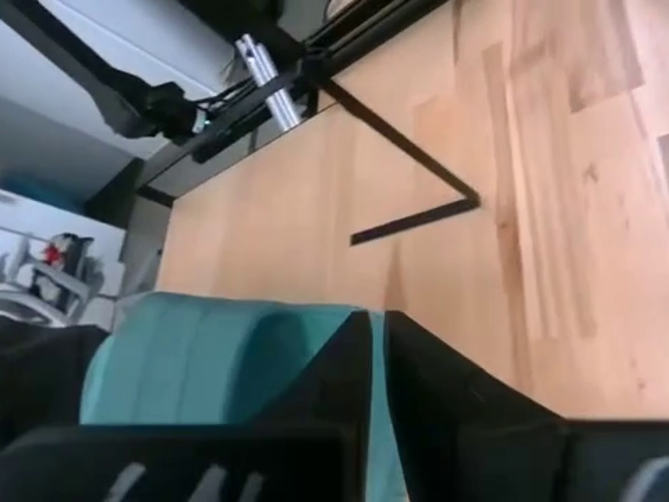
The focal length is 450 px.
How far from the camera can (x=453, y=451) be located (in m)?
0.06

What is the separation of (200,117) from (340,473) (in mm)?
736

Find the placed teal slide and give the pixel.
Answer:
(211, 366)

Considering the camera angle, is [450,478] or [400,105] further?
[400,105]

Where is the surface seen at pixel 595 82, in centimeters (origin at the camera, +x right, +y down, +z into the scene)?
(17.9, -11.5, 30.5)

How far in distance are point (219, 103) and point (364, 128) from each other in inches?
13.29

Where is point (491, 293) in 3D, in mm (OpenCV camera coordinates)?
(109, 30, 313)

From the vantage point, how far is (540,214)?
12.01 inches

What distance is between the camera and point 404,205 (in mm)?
398

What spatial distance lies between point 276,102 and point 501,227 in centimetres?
31.0

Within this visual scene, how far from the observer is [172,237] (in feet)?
1.19

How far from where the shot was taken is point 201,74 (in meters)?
3.02

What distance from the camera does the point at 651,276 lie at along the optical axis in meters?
0.25

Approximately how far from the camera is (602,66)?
1.001 feet

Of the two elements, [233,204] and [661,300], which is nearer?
[661,300]

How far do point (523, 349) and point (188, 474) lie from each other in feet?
0.94

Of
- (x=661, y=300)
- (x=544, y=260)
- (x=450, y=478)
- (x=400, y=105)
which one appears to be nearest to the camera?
(x=450, y=478)

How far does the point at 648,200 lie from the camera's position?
26.0 centimetres
